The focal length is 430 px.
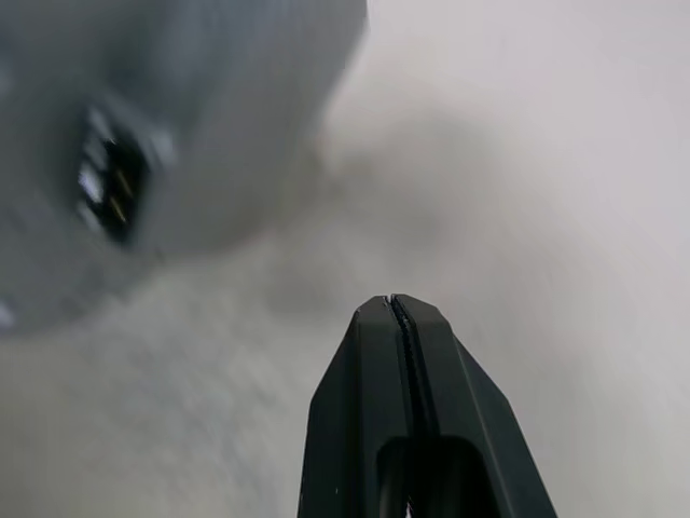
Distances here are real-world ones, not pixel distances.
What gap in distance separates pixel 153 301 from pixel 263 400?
4.4 cm

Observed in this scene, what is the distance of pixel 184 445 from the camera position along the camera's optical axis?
12.1 centimetres

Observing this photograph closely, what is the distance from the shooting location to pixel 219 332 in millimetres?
129

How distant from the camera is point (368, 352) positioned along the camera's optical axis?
6.8cm

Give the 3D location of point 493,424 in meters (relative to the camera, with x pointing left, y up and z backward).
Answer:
(-0.022, -0.024, -0.061)

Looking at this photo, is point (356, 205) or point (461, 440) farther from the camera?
point (356, 205)

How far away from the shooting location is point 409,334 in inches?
2.88

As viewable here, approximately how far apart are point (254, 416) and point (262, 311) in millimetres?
31

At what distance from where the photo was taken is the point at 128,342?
121mm

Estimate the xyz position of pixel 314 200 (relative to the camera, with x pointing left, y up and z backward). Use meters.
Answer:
(0.009, 0.020, -0.147)

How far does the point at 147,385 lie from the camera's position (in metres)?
0.122

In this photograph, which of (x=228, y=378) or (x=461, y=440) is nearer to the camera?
(x=461, y=440)

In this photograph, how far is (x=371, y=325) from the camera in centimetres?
7.3

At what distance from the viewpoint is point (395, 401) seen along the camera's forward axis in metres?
0.062

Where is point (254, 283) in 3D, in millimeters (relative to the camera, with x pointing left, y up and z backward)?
(27, -8, -134)

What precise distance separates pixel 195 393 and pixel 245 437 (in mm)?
20

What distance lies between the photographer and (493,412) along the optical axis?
6.3cm

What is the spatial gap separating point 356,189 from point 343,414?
102mm

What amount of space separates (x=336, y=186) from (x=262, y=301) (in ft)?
0.160
